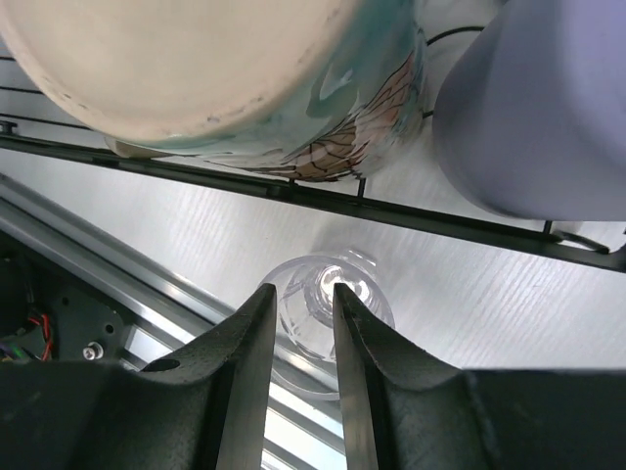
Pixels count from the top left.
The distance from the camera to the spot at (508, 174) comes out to 4.1 inches.
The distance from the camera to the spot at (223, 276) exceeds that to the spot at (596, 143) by 7.5 inches.
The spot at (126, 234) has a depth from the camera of 10.3 inches.
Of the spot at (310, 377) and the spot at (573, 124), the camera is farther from the spot at (310, 377).
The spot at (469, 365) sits 8.6 inches from the camera.
